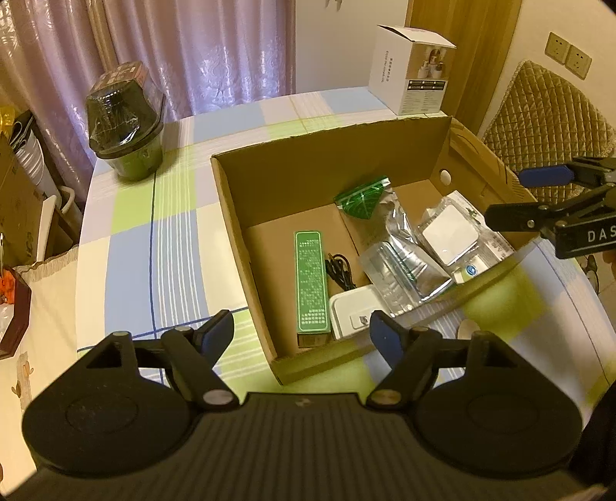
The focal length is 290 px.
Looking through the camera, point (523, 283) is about 34.2 centimetres away.
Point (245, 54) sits 116.1 centimetres from the camera.
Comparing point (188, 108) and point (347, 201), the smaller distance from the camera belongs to point (347, 201).
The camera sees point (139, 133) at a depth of 35.2 centimetres.
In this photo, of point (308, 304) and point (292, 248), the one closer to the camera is point (308, 304).
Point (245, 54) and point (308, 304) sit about 137.7 centimetres from each other.
